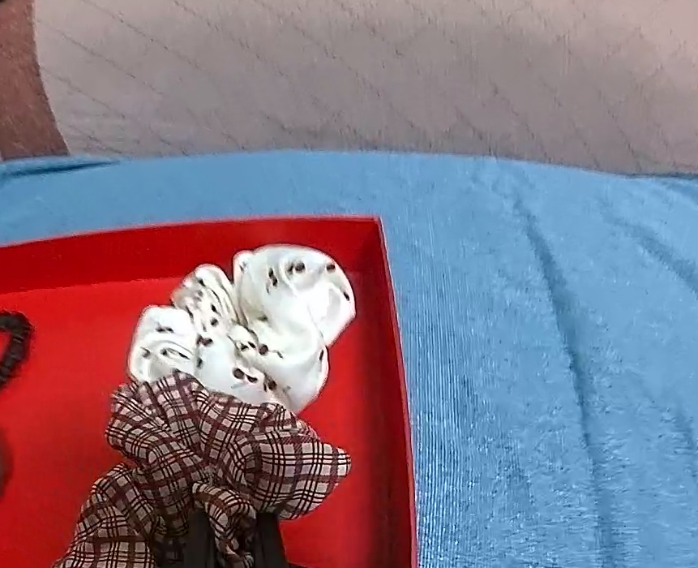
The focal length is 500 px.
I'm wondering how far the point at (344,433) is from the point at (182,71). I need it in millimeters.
283 millimeters
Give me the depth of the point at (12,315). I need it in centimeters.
21.0 centimeters
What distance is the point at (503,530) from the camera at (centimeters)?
16.1 centimeters
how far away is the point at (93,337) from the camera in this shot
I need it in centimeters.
20.9 centimeters
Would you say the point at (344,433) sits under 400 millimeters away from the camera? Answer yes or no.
Yes
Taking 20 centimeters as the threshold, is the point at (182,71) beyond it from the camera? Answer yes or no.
Yes
